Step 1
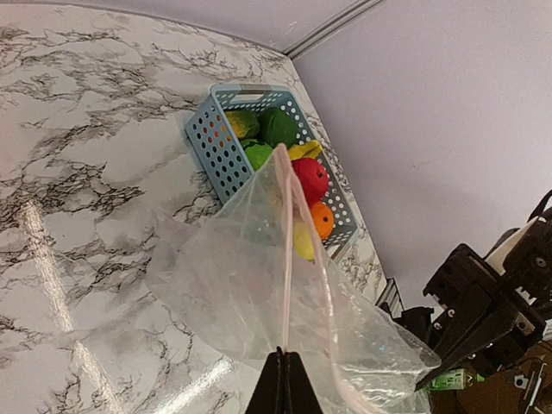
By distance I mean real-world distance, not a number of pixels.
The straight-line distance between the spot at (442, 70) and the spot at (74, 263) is 32 inches.
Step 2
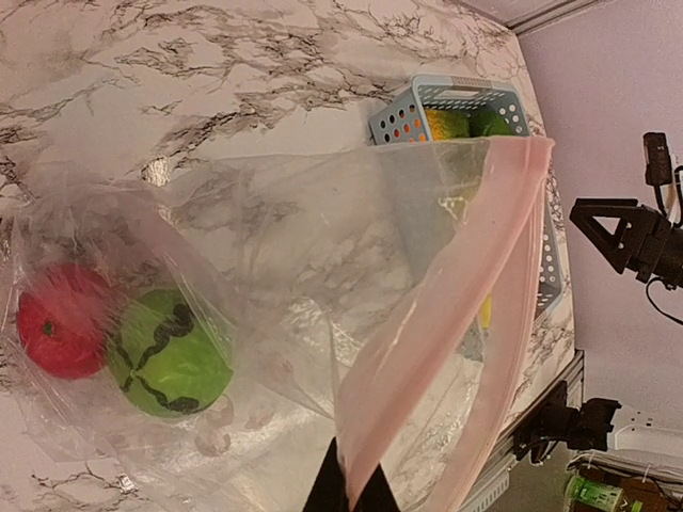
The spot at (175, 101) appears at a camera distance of 10 inches.
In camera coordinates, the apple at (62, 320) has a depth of 7 inches.
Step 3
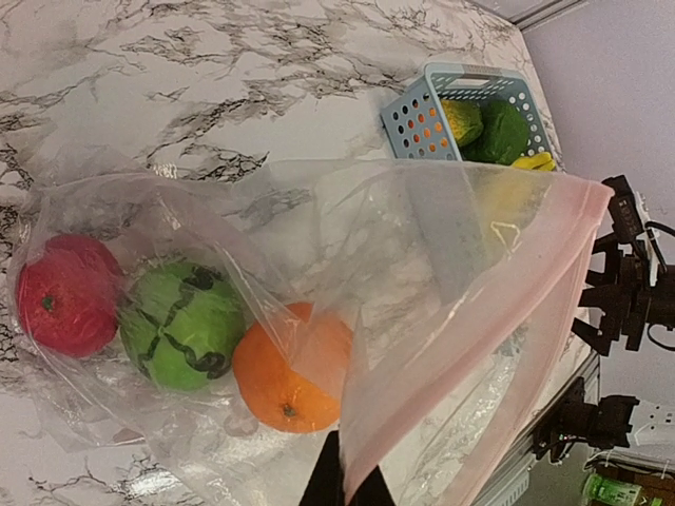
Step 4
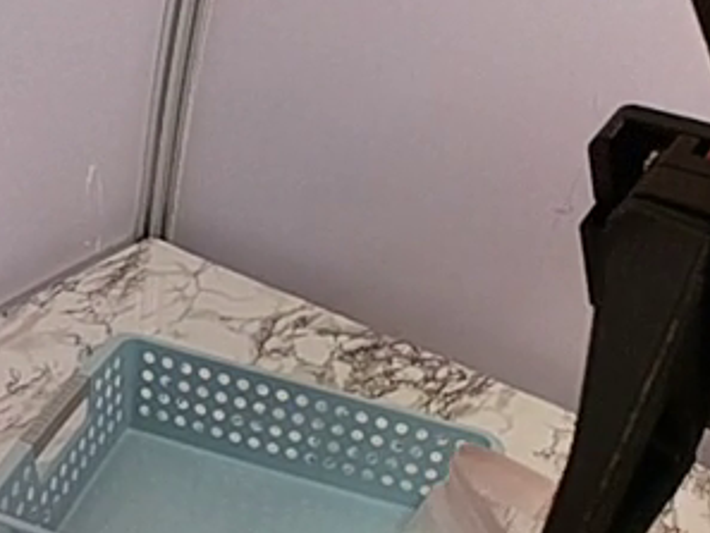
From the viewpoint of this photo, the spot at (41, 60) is 28 inches away.
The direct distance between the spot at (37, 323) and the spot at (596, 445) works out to 27 inches.
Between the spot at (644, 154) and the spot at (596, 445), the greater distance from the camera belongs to the spot at (644, 154).
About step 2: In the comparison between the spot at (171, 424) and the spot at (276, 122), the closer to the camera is the spot at (171, 424).
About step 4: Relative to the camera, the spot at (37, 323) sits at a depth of 28 inches.
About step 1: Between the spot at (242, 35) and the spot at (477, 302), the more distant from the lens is the spot at (242, 35).
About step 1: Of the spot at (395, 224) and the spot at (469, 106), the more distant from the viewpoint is the spot at (395, 224).
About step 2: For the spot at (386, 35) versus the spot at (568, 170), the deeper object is the spot at (568, 170).
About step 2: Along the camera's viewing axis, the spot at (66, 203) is 8 inches out.
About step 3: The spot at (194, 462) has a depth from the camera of 9 inches.
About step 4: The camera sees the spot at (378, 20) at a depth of 31 inches.
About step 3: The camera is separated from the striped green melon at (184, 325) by 7 inches.
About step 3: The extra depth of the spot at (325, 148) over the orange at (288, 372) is 6 inches.
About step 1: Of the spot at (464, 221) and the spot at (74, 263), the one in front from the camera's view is the spot at (74, 263).
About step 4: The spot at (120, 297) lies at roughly 31 inches from the camera.
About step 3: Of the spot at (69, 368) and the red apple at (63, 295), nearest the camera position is the red apple at (63, 295).
